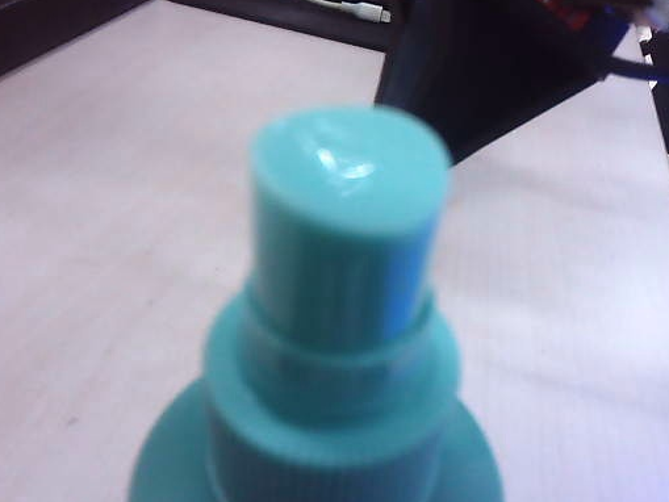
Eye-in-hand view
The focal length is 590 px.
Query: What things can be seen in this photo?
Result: a teal capped bottle, a pale tabletop, a black object, a white cable connector
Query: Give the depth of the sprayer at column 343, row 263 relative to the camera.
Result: 0.057 m
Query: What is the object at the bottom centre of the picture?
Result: It is a teal bottle with a ribbed collar and a cap on top.
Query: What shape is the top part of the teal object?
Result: a cylinder with a slanted top
